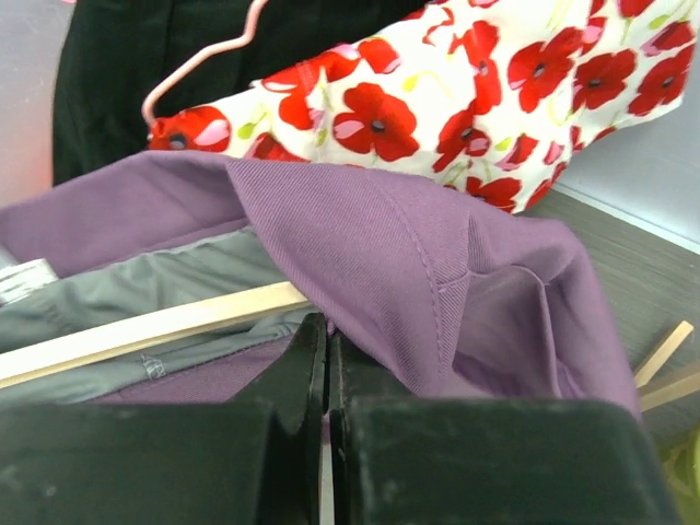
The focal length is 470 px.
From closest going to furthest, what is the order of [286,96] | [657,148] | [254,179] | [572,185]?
[254,179] → [286,96] → [657,148] → [572,185]

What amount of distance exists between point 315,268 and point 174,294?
0.245ft

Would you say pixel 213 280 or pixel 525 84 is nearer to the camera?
pixel 213 280

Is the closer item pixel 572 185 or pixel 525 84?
pixel 525 84

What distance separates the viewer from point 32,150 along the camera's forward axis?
58.2 cm

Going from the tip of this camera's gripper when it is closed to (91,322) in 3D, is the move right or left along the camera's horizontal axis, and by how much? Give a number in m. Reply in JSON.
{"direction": "left", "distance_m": 0.086}

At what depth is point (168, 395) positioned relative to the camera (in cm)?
15.9

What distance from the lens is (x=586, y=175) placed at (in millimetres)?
632

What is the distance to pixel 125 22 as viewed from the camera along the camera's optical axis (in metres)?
0.29

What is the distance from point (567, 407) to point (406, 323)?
0.254 feet

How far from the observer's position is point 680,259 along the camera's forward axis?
58.4 centimetres

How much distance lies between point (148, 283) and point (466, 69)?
0.23 m

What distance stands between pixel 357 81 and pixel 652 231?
507mm

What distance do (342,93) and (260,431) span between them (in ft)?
0.86

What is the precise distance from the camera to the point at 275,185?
11.8 centimetres

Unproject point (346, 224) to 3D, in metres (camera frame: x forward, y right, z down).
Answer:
(0.115, -0.001, -0.009)

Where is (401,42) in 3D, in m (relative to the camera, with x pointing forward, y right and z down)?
(0.281, 0.031, -0.130)

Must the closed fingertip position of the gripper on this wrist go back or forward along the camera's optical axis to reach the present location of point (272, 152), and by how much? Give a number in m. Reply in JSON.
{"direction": "forward", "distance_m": 0.116}

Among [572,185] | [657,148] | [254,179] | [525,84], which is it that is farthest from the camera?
[572,185]

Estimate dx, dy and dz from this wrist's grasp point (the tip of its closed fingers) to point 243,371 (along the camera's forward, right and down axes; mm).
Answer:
(15, -30, 18)

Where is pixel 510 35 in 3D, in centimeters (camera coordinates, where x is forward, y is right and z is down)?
(31.0, 10.4, -14.8)

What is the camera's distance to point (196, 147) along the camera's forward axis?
0.803ft

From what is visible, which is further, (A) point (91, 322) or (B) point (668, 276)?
(B) point (668, 276)

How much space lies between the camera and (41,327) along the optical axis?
16.6 centimetres

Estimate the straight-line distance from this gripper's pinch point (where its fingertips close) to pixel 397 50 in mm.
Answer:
198

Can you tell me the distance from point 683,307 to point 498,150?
38.1cm

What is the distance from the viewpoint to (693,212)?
1.904 ft
